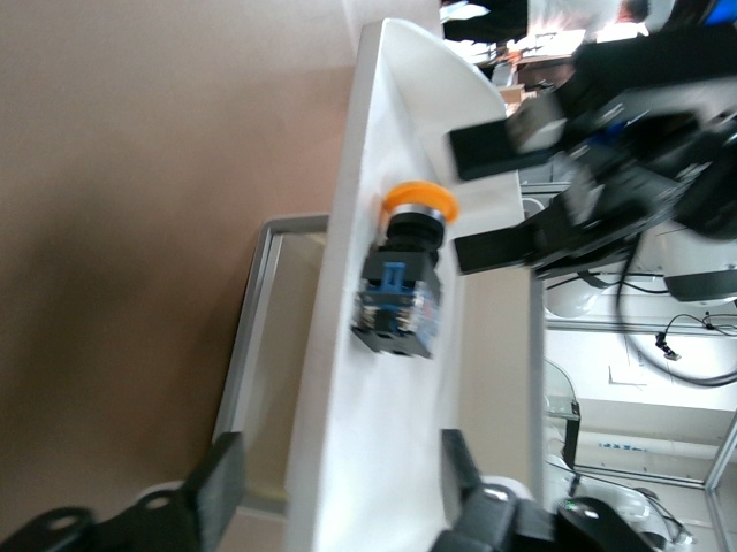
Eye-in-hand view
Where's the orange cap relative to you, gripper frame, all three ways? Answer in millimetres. 35 millimeters right; 101 millimeters up; 73 millimeters forward
